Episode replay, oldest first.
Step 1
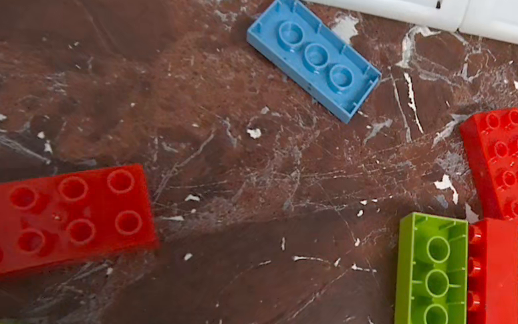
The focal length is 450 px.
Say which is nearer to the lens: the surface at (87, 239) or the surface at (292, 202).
the surface at (87, 239)
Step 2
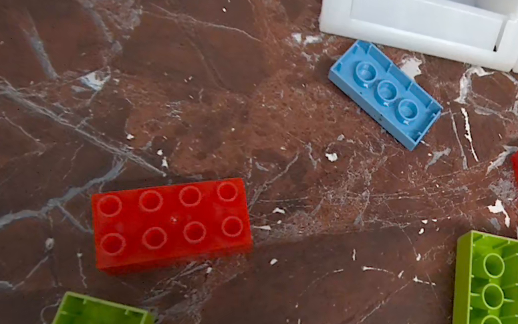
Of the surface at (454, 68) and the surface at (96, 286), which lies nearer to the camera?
the surface at (96, 286)
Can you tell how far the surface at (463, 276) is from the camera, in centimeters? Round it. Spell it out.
twenty-two centimetres
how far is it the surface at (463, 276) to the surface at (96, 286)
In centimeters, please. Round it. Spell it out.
eighteen centimetres
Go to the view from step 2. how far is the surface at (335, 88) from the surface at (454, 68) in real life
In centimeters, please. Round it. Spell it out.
eight centimetres
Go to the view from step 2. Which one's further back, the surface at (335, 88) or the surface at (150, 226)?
the surface at (335, 88)
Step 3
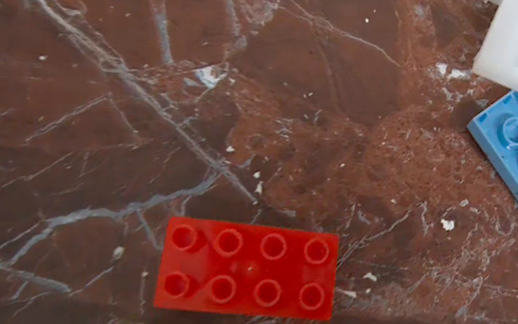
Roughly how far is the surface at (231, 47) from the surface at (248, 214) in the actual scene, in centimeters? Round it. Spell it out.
seven centimetres
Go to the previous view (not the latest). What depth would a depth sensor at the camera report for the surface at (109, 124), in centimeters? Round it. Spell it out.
twenty-six centimetres
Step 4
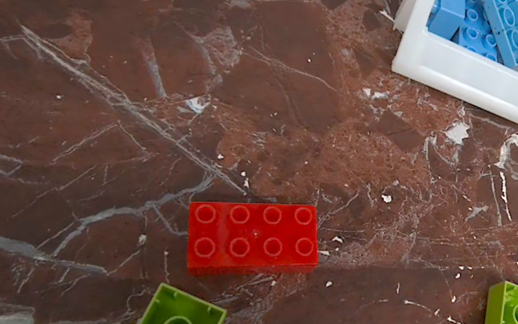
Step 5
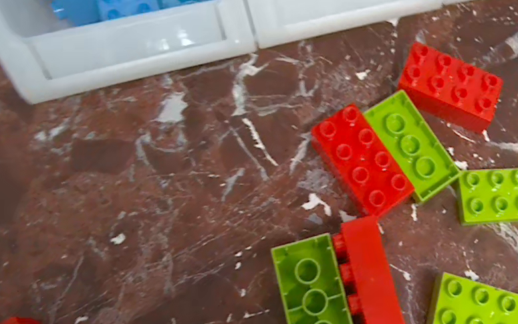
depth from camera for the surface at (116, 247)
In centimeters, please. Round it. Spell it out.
twenty-eight centimetres
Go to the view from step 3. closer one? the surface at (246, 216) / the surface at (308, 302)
the surface at (308, 302)
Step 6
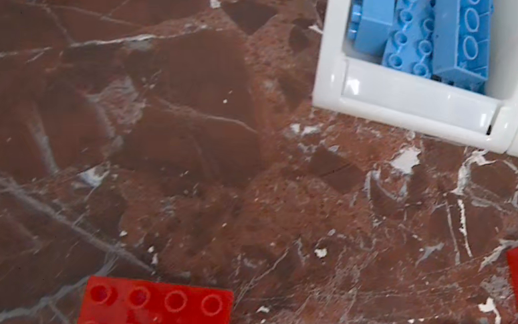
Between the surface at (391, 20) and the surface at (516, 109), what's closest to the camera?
the surface at (516, 109)
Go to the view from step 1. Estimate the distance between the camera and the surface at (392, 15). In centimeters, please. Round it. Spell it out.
twenty-four centimetres
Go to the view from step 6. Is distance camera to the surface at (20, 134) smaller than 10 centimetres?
no
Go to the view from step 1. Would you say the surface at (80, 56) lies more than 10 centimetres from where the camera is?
yes
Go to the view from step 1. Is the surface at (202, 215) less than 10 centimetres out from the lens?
no
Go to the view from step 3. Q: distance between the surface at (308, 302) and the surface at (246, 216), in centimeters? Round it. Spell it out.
five centimetres
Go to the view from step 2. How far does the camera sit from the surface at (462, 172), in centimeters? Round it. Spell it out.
twenty-six centimetres
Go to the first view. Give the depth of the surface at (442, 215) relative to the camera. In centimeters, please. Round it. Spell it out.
twenty-four centimetres
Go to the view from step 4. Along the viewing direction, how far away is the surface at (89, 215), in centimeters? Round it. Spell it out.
twenty-six centimetres
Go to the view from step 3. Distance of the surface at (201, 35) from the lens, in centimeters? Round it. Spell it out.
twenty-three centimetres
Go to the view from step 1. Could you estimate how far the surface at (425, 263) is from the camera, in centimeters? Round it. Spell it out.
twenty-one centimetres
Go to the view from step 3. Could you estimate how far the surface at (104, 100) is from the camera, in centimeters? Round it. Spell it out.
twenty-two centimetres
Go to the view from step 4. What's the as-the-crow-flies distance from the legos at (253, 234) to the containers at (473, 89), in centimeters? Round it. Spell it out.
seventeen centimetres
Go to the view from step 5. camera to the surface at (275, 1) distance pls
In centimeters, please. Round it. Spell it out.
twenty-seven centimetres
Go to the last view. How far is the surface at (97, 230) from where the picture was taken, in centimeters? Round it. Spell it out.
twenty-six centimetres
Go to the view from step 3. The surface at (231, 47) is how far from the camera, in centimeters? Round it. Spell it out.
twenty-two centimetres
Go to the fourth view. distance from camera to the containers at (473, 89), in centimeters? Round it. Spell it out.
twenty-eight centimetres
